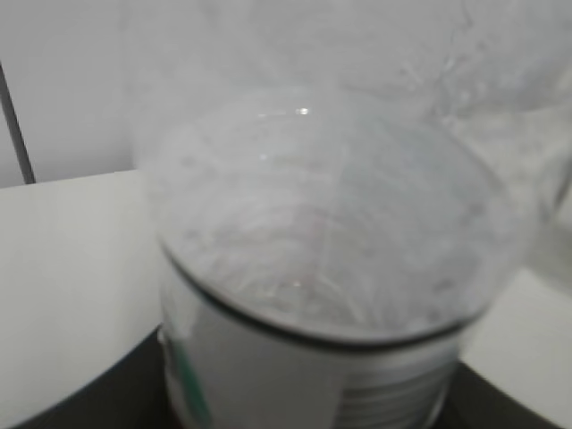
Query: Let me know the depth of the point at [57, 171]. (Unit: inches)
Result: Close to 15 in.
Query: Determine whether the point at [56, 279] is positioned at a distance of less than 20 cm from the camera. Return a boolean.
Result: false
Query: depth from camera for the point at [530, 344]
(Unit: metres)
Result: Close to 0.28 m.
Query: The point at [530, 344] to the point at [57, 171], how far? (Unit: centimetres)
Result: That's roughly 38 cm.
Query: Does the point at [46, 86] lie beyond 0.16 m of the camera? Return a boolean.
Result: true
